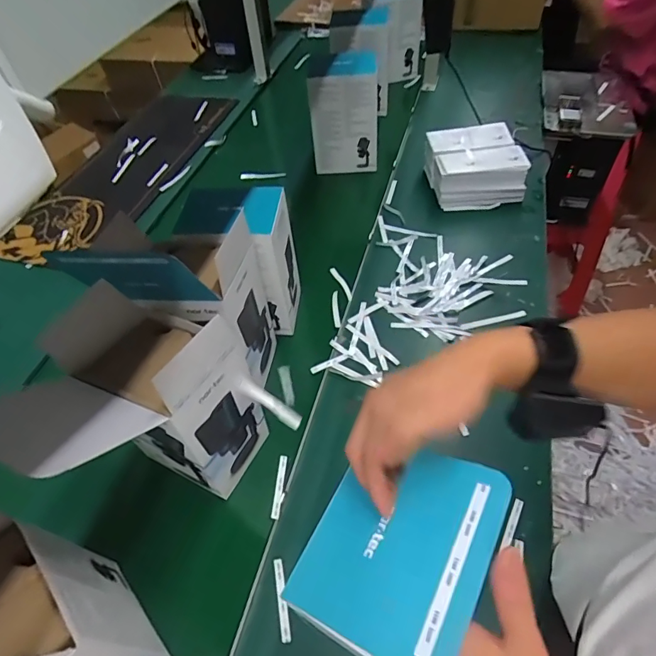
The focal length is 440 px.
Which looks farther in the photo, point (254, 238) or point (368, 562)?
point (254, 238)

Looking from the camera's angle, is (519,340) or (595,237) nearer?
(519,340)

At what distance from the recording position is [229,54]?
1.447 m

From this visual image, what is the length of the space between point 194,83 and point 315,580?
5.557 feet

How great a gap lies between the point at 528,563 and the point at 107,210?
111.1 cm

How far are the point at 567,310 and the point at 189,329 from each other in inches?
52.57

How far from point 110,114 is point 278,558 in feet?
8.776

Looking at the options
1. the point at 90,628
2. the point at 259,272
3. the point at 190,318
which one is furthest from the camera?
the point at 259,272

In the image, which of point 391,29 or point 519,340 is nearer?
point 519,340

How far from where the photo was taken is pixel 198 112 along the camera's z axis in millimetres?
1328

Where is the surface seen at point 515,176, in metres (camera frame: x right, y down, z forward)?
(0.394, -0.317, 0.931)

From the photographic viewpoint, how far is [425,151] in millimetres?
1036

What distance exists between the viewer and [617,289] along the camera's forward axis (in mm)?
1706

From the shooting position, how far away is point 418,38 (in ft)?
4.123

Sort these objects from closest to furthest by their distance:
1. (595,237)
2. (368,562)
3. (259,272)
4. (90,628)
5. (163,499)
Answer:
(368,562)
(90,628)
(259,272)
(163,499)
(595,237)

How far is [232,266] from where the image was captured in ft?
1.776

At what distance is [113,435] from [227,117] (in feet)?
3.632

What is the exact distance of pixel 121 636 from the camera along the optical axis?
0.424 meters

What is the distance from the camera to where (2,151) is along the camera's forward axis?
12.4 cm

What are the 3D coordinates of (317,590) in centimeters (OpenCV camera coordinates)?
(-0.8, 19.1, 32.2)

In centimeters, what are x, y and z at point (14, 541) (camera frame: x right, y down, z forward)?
(-28.3, 19.3, 40.1)

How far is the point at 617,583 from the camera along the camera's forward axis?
0.341 m

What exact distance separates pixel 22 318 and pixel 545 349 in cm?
103.1
